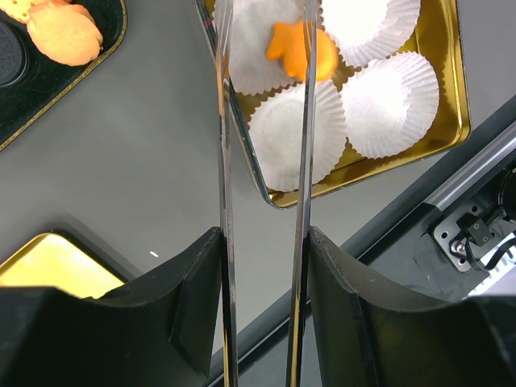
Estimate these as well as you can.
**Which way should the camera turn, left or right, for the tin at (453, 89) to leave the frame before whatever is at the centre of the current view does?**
left

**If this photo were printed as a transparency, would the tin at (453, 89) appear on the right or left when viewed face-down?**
left

